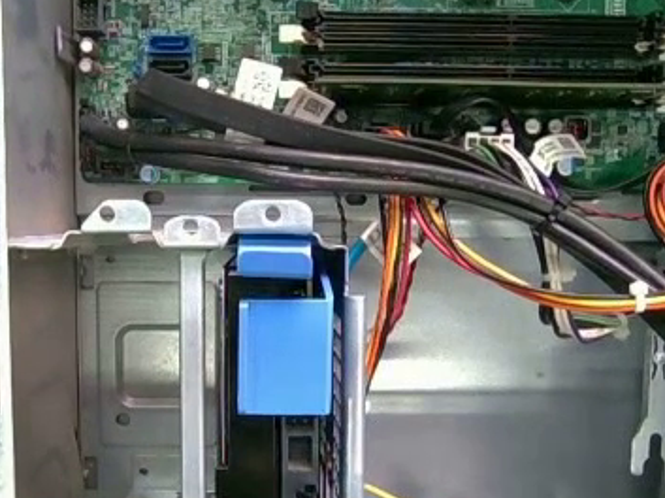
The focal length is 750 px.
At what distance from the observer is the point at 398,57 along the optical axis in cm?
30.0

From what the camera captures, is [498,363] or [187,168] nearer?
[187,168]

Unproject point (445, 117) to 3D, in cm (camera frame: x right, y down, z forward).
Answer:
(4.2, -4.9, 28.6)

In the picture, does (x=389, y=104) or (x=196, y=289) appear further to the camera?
(x=389, y=104)

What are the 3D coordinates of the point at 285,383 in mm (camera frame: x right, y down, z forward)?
(-11, 30, 164)

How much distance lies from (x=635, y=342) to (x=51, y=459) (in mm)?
249

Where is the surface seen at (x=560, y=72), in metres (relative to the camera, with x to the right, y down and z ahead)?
(0.088, -0.068, 0.302)

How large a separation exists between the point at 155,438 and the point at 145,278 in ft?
0.229

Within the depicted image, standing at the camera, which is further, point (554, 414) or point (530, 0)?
point (554, 414)

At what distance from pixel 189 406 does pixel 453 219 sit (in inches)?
7.39

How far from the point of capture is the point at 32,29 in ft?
0.805

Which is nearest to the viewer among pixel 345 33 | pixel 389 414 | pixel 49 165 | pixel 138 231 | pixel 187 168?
pixel 138 231

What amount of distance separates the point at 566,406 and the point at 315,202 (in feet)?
0.475

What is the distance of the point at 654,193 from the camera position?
0.286 metres

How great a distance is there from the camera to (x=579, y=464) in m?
0.334

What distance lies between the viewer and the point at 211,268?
17.1 centimetres

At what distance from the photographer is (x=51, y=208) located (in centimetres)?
26.3

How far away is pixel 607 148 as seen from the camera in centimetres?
31.6

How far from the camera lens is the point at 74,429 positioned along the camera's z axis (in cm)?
29.4

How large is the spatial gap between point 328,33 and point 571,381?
0.596 ft

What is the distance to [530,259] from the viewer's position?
0.329 m

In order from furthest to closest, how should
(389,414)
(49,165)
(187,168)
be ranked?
(389,414)
(49,165)
(187,168)

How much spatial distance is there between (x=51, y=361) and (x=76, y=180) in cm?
7.7
